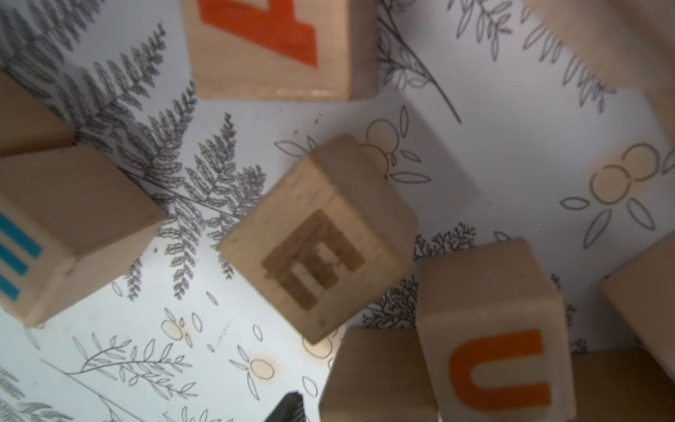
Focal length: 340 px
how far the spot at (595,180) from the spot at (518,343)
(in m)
0.045

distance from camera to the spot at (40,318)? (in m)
0.099

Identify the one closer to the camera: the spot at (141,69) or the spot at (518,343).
spot at (518,343)

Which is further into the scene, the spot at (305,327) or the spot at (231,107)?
spot at (231,107)

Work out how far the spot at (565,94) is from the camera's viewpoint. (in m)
0.074

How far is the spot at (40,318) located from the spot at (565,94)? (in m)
0.142

